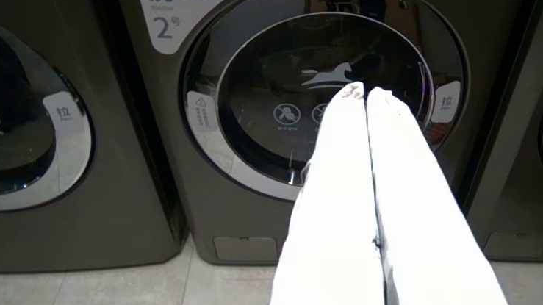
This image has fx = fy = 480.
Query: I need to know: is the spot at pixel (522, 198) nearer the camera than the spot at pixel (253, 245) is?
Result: yes
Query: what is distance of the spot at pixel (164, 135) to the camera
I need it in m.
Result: That's 1.023 m.
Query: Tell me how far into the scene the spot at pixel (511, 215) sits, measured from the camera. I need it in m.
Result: Depth: 1.146 m.
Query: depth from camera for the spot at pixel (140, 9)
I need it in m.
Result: Its depth is about 0.792 m.
